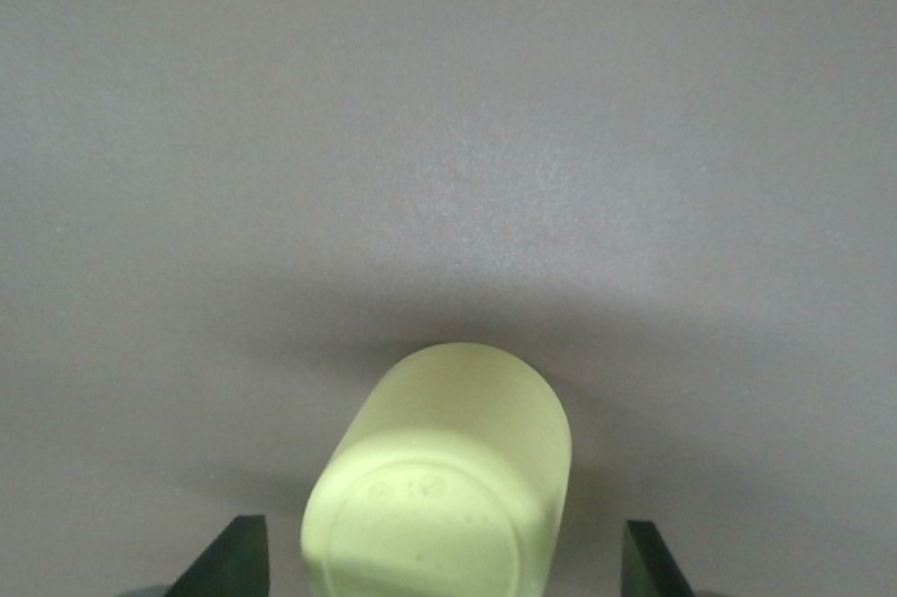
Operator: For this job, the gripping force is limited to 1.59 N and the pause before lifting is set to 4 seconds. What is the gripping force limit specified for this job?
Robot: 1.59 N
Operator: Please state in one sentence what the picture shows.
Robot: The picture shows a yellowish-green, cup-like object with its base facing the camera against a plain grey surface, with two dark gripper tips at the lower edge.
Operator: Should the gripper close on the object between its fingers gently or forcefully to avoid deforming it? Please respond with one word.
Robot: Gently
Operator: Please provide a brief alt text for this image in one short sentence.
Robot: A pale yellow-green cup sits between two dark gripper tips.
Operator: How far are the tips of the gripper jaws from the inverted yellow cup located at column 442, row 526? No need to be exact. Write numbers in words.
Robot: Four centimetres.
